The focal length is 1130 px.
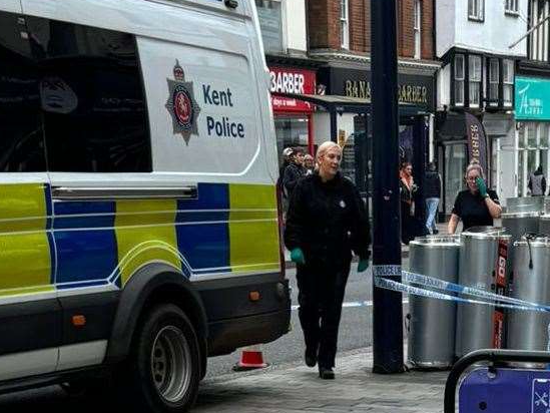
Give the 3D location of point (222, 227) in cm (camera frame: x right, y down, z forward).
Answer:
(-37, 15, 809)

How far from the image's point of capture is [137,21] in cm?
744

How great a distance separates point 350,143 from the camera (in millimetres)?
32257

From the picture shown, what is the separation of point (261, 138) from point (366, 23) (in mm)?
25467

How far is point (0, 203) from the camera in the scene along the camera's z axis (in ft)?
20.7

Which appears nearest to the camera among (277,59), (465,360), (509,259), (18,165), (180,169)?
(465,360)

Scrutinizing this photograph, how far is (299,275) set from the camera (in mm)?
9360

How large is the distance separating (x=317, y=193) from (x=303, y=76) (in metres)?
21.0

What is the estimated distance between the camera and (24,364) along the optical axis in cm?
646

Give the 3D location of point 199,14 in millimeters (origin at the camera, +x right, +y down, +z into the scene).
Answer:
(-527, -1358, 8078)

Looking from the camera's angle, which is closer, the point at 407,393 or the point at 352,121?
the point at 407,393

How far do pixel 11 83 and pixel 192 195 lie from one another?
1675 mm

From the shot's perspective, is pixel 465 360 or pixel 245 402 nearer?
pixel 465 360

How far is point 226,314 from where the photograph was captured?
8119 millimetres

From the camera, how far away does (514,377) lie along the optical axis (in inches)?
136

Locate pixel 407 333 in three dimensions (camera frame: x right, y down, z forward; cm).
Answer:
(133, 127, 1124)

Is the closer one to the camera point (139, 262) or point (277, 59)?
point (139, 262)

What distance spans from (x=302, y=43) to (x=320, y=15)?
199 cm

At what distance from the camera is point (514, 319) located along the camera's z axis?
9257 millimetres

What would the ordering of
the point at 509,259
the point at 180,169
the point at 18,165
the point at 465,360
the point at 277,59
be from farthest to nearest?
the point at 277,59 > the point at 509,259 > the point at 180,169 > the point at 18,165 > the point at 465,360

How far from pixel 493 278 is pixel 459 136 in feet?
103

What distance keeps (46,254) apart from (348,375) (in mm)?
3739

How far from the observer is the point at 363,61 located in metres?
33.0
